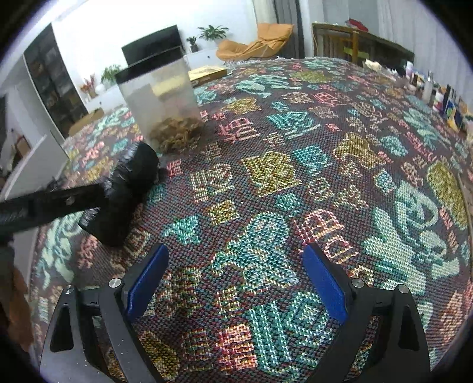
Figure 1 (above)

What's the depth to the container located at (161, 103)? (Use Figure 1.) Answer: About 170 mm from the camera.
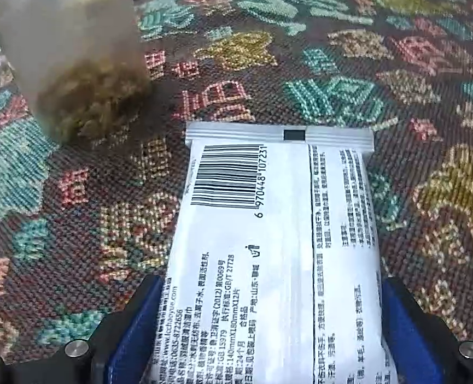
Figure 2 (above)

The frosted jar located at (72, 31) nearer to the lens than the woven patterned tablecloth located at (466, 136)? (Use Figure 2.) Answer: Yes.
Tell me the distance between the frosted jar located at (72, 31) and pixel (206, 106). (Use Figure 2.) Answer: I'd say 88 mm.
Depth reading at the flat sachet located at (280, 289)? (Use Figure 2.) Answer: 100 mm.
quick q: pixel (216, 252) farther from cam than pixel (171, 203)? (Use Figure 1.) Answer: No.
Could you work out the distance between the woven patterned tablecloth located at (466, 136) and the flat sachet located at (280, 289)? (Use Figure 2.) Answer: I'd say 153 mm.
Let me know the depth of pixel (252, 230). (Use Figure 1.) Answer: Its depth is about 133 mm.
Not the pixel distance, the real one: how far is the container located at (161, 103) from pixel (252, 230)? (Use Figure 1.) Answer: Best guess: 161 mm.
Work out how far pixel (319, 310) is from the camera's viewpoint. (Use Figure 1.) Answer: 89 mm or so.
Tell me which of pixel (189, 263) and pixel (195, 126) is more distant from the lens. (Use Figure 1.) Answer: I'd go with pixel (195, 126).
